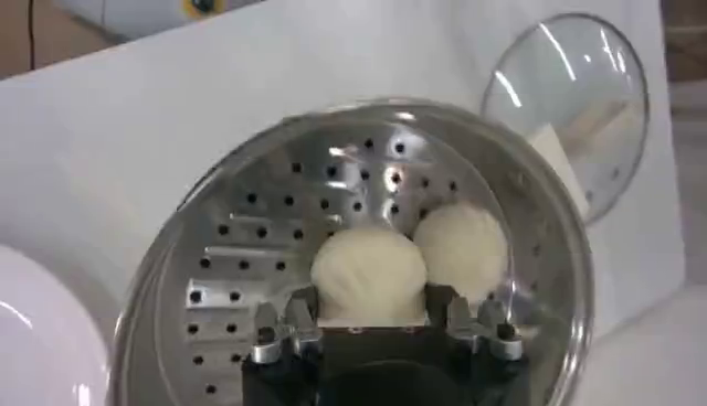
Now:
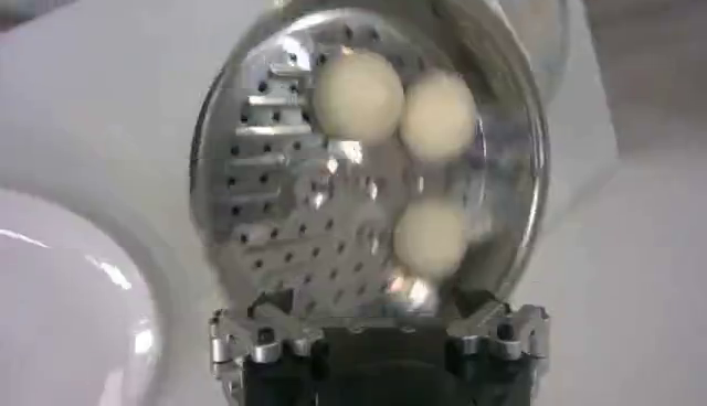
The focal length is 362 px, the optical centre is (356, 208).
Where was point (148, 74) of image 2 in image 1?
[159, 131]
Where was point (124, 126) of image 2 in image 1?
[124, 181]
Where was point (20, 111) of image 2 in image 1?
[21, 157]
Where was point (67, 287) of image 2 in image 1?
[31, 343]
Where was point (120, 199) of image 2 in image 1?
[107, 256]
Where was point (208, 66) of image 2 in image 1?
[224, 128]
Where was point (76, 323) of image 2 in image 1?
[33, 382]
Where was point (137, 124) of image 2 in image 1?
[138, 181]
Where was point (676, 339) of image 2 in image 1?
out of view
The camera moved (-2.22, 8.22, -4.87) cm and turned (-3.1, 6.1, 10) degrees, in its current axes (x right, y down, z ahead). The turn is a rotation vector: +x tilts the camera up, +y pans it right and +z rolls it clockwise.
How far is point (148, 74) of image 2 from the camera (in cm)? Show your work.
In image 1: (159, 131)
Lens distortion: small
Corrected for the turn = (159, 131) rotated by (3.1, -6.1, -10) degrees = (90, 146)
Shift in y = 146 - 74 = 72 px
Pixels from centre = 146 - 208 = -62 px
Depth = (focal length × move down - pixels from centre × move ahead) / shift = (362 × 8.22 - (-62) × (-4.87)) / 72 = (2975.64 - 301.94) / 72 = 2673.7 / 72 = 37.1 cm
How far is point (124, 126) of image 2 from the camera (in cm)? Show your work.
In image 1: (124, 181)
Lens distortion: small
Corrected for the turn = (124, 181) rotated by (3.1, -6.1, -10) degrees = (62, 206)
Shift in y = 206 - 126 = 80 px
Pixels from centre = 206 - 208 = -2 px
Depth = (focal length × move down - pixels from centre × move ahead) / shift = (362 × 8.22 - (-2) × (-4.87)) / 80 = (2975.64 - 9.74) / 80 = 2965.9 / 80 = 37.1 cm
